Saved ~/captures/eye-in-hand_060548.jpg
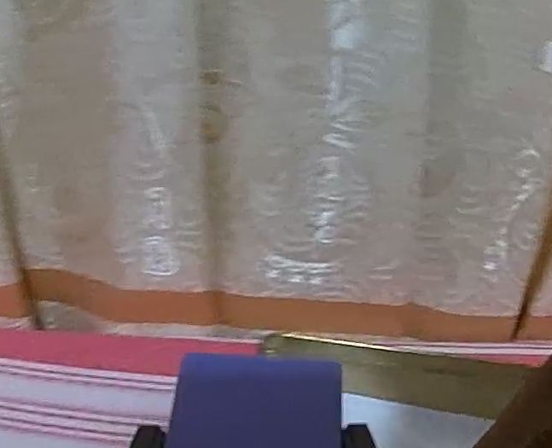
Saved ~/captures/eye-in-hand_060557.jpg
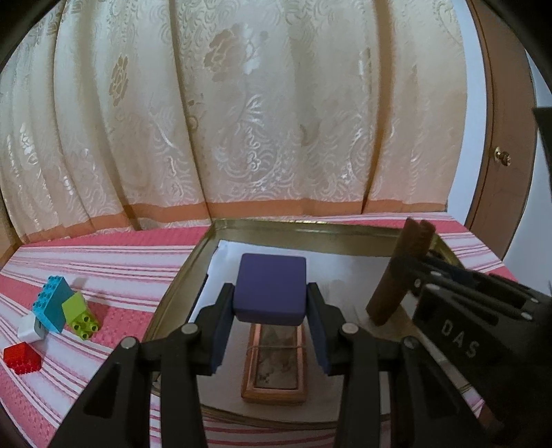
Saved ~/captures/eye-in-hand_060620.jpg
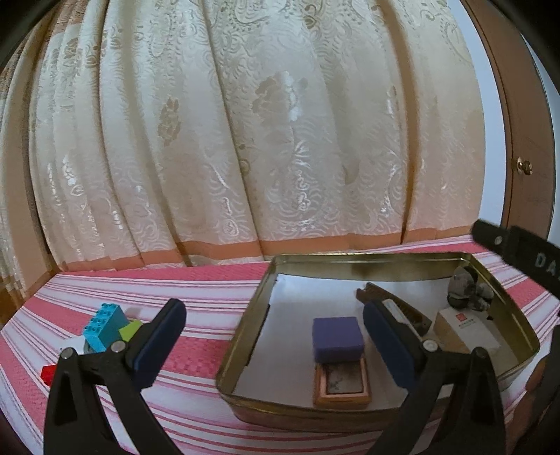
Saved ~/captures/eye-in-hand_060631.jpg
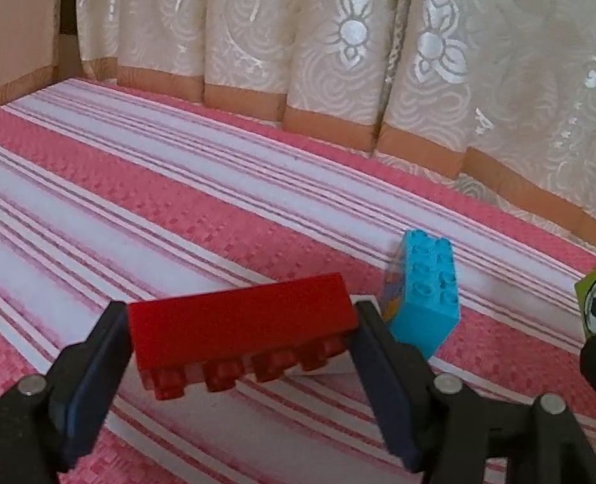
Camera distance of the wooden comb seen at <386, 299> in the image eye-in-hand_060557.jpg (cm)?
14.9 centimeters

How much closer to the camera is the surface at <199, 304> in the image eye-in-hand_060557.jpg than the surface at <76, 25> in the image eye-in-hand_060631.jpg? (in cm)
18.4 centimeters

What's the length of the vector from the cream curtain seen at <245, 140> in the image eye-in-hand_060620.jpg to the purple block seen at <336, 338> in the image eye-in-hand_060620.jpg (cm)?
29.8 centimeters

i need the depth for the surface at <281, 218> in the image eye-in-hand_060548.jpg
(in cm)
38.4 centimeters

